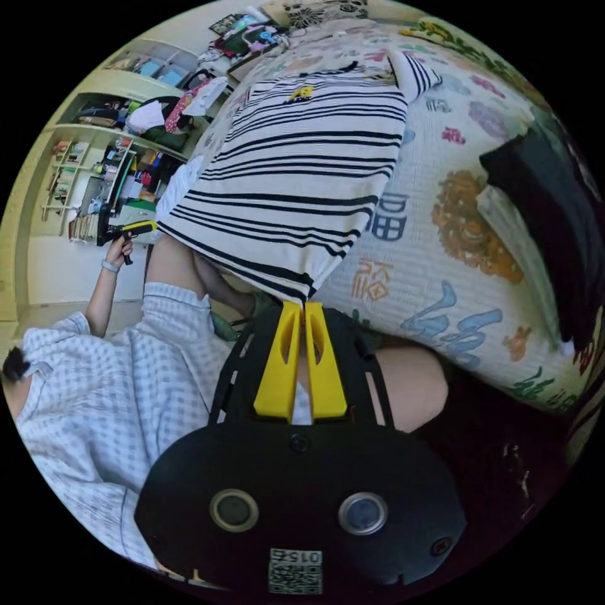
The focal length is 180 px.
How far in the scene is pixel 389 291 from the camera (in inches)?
10.30

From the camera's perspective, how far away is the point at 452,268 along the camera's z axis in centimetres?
20.6

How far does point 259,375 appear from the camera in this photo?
0.234ft

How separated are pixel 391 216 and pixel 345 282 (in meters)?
0.14

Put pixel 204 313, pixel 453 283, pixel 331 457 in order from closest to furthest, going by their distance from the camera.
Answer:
pixel 331 457
pixel 453 283
pixel 204 313

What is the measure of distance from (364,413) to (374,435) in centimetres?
1.2

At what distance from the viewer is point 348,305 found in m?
0.32

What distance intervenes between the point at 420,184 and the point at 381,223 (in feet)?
0.34

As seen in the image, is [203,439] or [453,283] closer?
[203,439]

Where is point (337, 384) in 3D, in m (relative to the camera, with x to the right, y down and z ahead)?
(0.014, 0.031, 0.068)

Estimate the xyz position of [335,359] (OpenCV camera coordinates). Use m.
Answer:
(0.015, 0.024, 0.078)

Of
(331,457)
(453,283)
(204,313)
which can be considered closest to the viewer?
(331,457)

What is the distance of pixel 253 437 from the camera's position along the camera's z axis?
0.04m

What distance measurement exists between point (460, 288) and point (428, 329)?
0.08 m

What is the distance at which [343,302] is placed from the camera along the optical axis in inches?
12.53

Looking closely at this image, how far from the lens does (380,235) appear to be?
0.26 m

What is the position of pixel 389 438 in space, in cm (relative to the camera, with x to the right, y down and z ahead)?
(2.8, 4.2, 4.4)

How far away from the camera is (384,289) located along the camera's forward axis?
26.5 cm

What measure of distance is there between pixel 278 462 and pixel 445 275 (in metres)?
0.30

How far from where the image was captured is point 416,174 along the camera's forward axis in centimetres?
21.6

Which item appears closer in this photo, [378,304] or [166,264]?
[378,304]

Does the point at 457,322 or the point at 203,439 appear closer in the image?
the point at 203,439
